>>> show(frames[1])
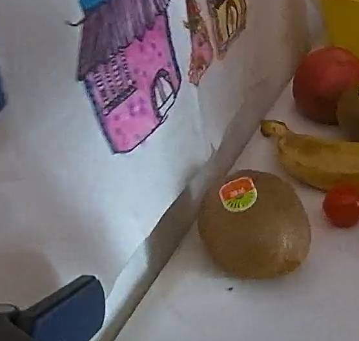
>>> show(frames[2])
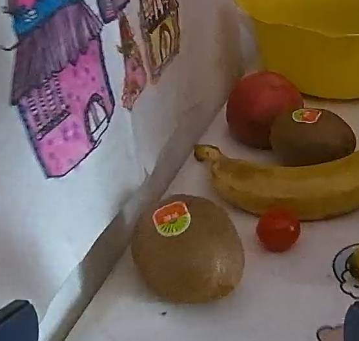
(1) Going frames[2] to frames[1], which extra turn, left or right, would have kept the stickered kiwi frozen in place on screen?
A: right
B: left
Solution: A
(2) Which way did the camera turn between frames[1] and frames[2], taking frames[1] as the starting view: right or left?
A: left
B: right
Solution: B
